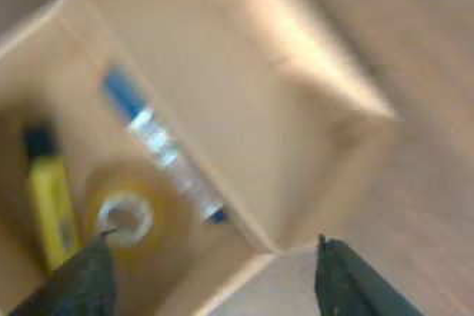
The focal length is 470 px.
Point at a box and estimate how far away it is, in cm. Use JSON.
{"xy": [183, 7], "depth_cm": 32.8}
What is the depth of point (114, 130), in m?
0.359
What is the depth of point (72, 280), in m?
0.072
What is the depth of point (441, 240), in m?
0.373
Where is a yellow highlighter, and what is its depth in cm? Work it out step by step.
Pixel: (49, 192)
Endpoints: (31, 200), (69, 193)
Size in pixels = √((69 − 31)² + (200 − 193)²) = 39 px
Physical size ≈ 2.7 cm
Depth = focal length × physical size / size in pixels = 470 × 2.7 / 39 = 32.5 cm
